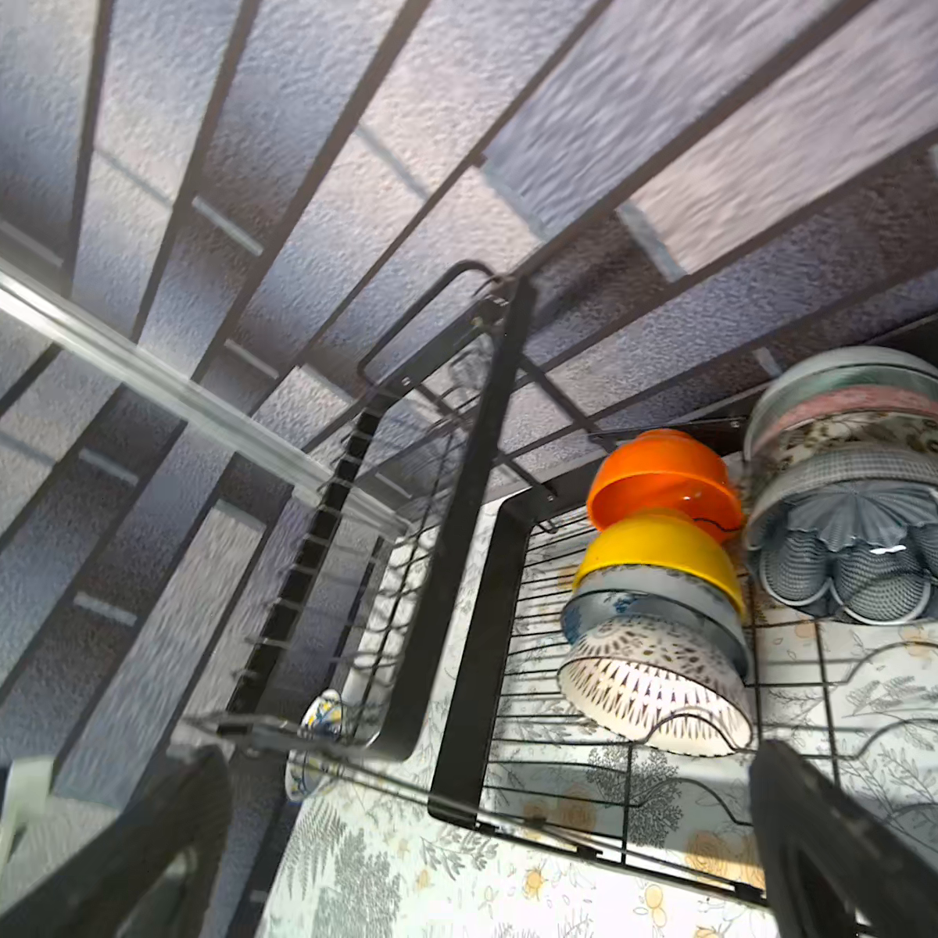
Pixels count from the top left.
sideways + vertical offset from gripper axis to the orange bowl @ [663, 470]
right by 0.118 metres, down by 0.070 metres
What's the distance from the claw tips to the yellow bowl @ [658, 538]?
about 0.258 metres
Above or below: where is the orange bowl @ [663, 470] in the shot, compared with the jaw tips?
above
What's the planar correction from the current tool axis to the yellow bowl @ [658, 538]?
right by 0.106 metres, down by 0.094 metres
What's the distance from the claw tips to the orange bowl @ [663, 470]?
about 0.291 metres
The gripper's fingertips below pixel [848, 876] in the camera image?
no
